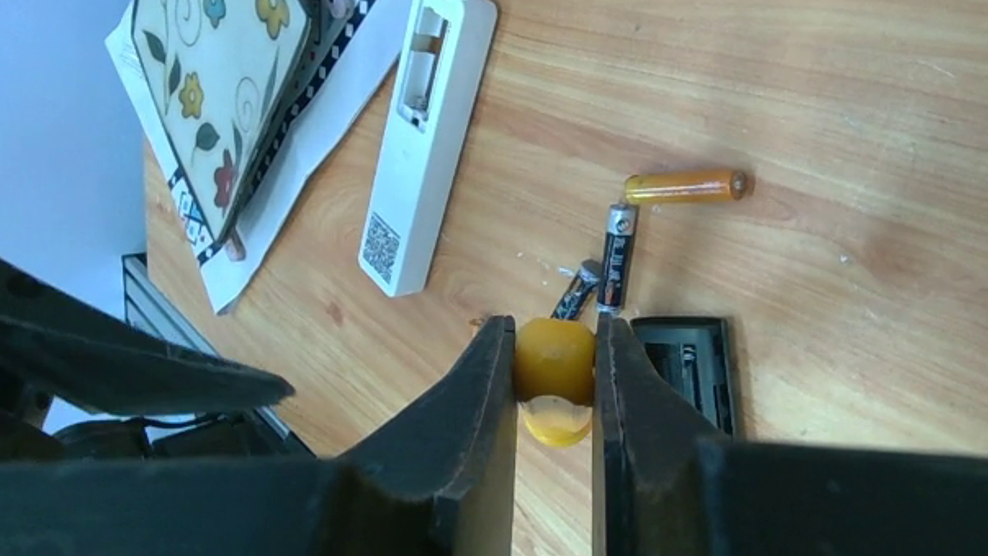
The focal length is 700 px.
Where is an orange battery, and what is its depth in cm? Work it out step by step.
Pixel: (709, 183)
Opposite edges: (625, 188), (748, 184)
Apparent size = √((748 − 625)² + (188 − 184)²) = 123 px
True size ≈ 4.4 cm
Distance = focal length × true size / apparent size = 700 × 4.4 / 123 = 25.0 cm
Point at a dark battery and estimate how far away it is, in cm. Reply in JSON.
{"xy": [617, 254], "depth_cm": 26.0}
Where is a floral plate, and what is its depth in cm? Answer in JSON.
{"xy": [218, 0], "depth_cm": 45.3}
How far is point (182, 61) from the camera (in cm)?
50.7
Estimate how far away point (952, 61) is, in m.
0.183
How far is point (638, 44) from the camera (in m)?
0.250
